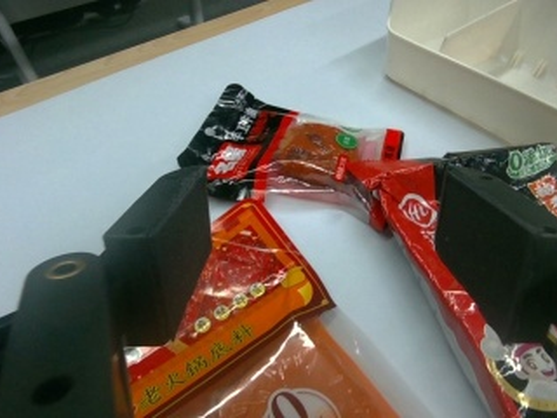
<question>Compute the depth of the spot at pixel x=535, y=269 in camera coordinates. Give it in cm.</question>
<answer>6.0 cm</answer>
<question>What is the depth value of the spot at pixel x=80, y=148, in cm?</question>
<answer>30.6 cm</answer>
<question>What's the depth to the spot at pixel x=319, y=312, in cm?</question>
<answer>20.4 cm</answer>
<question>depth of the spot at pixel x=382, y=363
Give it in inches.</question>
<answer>7.6 in</answer>
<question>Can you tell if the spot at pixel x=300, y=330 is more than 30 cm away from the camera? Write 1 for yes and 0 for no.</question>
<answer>0</answer>
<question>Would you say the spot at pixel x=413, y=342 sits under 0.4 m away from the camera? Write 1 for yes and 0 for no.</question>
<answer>1</answer>
